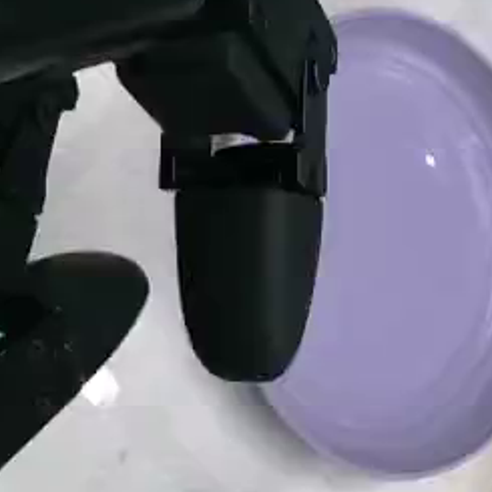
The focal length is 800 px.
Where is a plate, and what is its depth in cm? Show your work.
Location: (438, 278)
Edge pixels: (385, 472), (469, 47)
Size in pixels = √((469 - 385)² + (472 - 47)²) = 433 px
Real size ≈ 19.1 cm
Distance from the camera = focal length × real size / size in pixels = 800 × 19.1 / 433 = 35.3 cm
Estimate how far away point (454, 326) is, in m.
0.365
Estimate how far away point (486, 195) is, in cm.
38.1
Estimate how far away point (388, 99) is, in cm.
35.3
